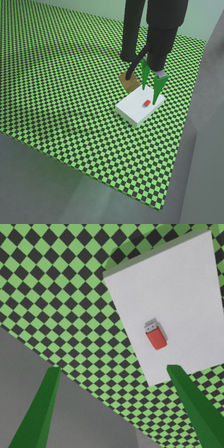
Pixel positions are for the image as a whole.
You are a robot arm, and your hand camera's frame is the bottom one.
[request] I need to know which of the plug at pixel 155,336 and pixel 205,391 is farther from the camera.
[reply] pixel 205,391
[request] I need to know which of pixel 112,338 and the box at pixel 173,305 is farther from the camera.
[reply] pixel 112,338
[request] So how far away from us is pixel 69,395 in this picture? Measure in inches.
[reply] 32.4
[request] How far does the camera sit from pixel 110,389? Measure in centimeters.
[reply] 36.9
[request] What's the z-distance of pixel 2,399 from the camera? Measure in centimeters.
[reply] 56.5
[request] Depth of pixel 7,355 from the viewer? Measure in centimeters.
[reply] 69.1
